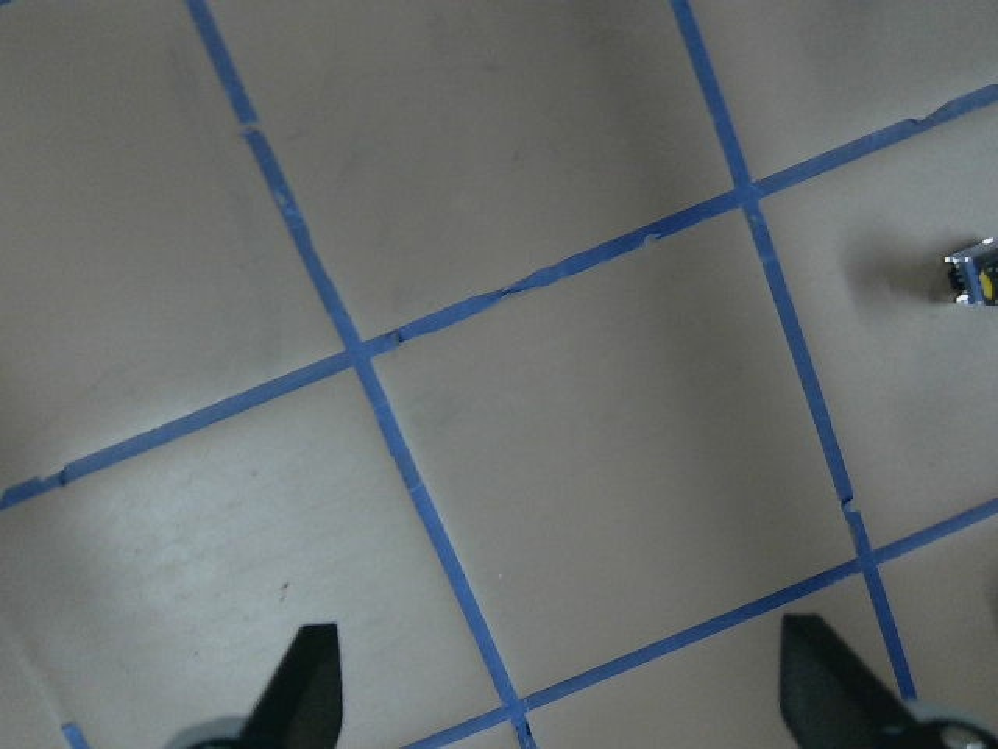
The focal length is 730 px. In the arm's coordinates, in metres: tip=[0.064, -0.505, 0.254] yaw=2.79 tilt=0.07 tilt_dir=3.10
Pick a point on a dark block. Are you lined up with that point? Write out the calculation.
Dark block: at (973, 276)
Going straight down, the gripper lands at: (491, 434)
Offset right in the picture ≈ 0.275 m
Offset up in the picture ≈ 0.086 m
Picture right, in the arm's axes = (cos(yaw), sin(yaw)) = (cos(2.79), sin(2.79)) = (-0.939, 0.344)
Picture up, in the arm's axes = (-sin(yaw), cos(yaw)) = (-0.344, -0.939)
Move = offset right · picture right + offset up · picture up = 0.275 · (-0.939, 0.344) + 0.086 · (-0.344, -0.939) = (-0.288, 0.014) m
Goal = tip + move = (0.064, -0.505) + (-0.288, 0.014) = (-0.224, -0.491) m
Distance to move = √((-0.288)² + 0.014²) = 0.288 m
Lined up (within 0.02 m)? 0.288 ≥ 0.02, so no
